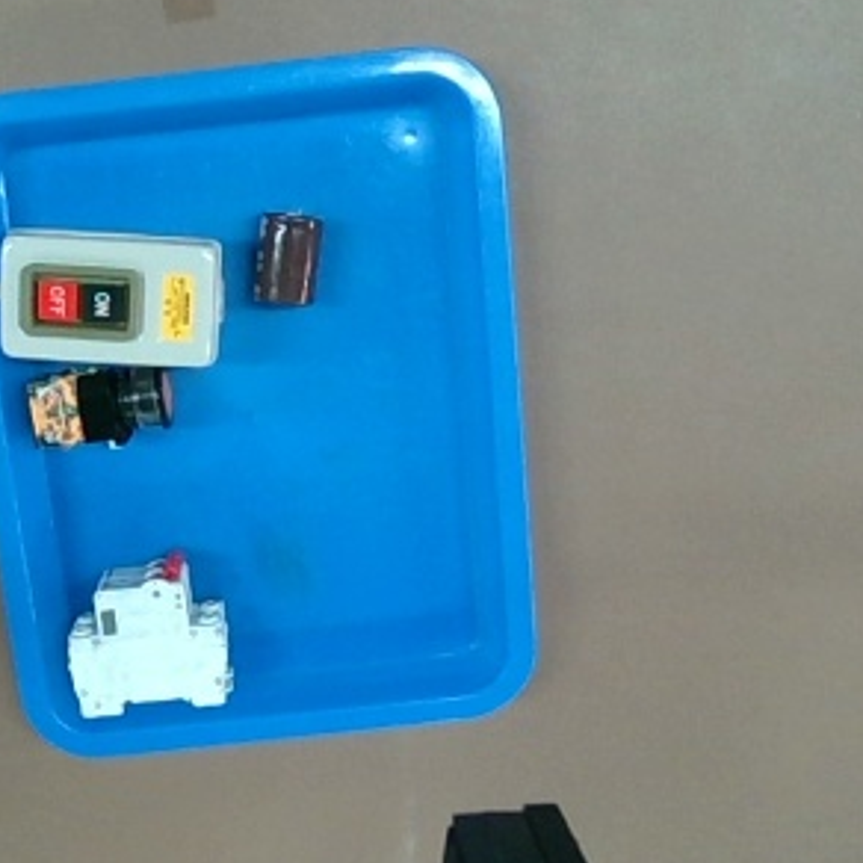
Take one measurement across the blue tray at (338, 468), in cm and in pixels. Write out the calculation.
Physical size ≈ 33.2 cm
Edges: (210, 71), (284, 737)
Apparent size = √((284 − 210)² + (737 − 71)²) = 670 px
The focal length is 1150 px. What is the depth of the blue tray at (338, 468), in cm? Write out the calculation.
Distance from the camera = focal length × physical size ÷ apparent size = 1150 × 33.2 ÷ 670 = 57.0 cm
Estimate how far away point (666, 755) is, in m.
0.63
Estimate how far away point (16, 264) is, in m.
0.51
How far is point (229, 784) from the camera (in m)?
0.63
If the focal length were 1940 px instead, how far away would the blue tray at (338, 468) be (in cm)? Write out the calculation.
Distance from the camera = focal length × physical size ÷ apparent size = 1940 × 33.2 ÷ 670 = 96.1 cm
